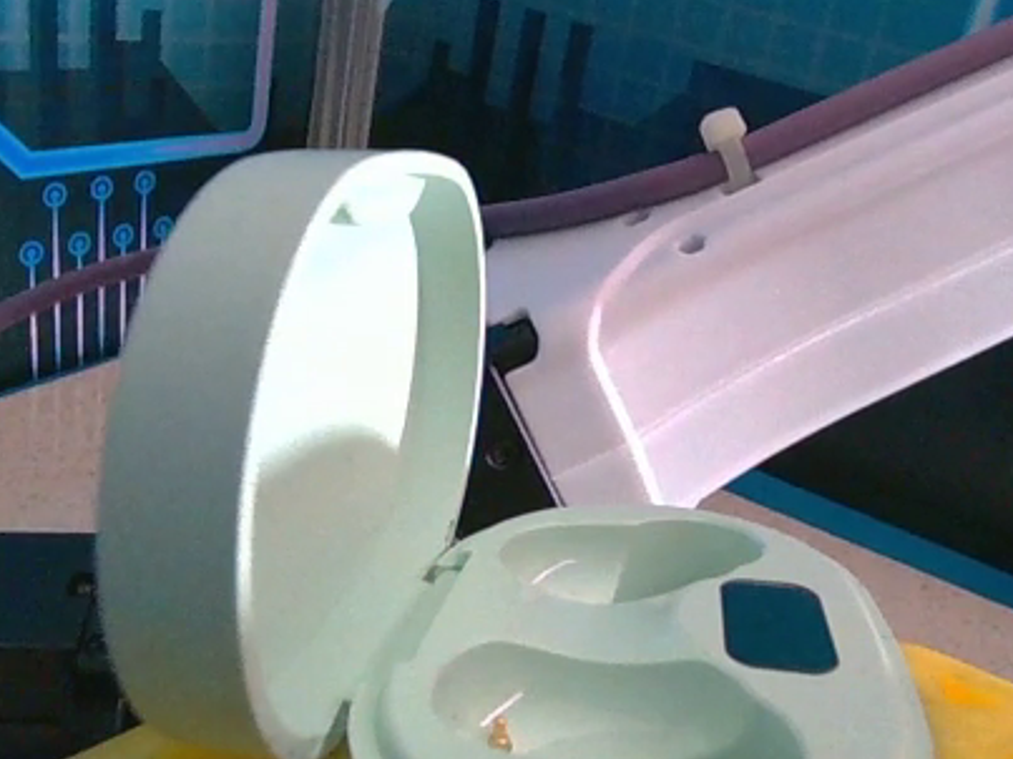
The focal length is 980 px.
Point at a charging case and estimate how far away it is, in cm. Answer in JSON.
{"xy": [632, 725], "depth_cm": 6.9}
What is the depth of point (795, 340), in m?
0.186
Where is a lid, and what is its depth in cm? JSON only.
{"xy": [212, 466], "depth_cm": 5.1}
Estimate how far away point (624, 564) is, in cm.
9.6
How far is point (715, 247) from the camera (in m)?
0.178
